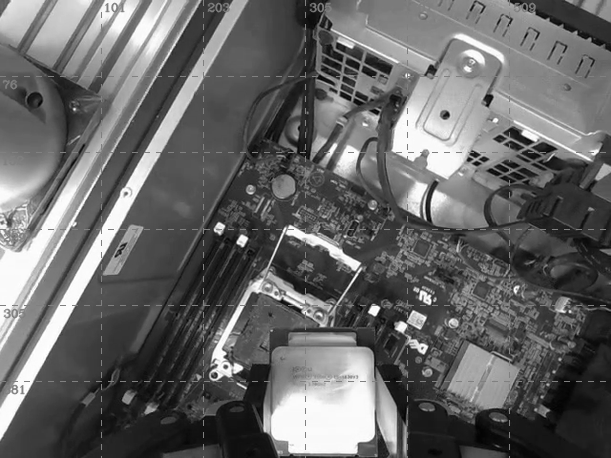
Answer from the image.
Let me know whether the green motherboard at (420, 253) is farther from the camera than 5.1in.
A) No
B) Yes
B

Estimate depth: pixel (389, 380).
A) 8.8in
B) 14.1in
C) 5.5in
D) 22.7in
C

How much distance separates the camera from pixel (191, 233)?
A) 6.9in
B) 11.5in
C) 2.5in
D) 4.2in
B

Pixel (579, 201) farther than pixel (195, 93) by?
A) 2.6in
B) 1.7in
A

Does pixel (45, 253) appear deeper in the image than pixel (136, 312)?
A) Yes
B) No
A

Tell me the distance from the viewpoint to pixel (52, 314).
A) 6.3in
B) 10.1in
A

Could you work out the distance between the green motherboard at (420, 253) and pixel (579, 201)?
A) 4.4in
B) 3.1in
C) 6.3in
A

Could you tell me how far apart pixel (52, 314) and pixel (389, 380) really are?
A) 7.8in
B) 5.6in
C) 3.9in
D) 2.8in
B

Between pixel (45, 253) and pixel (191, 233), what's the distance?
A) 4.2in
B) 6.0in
B

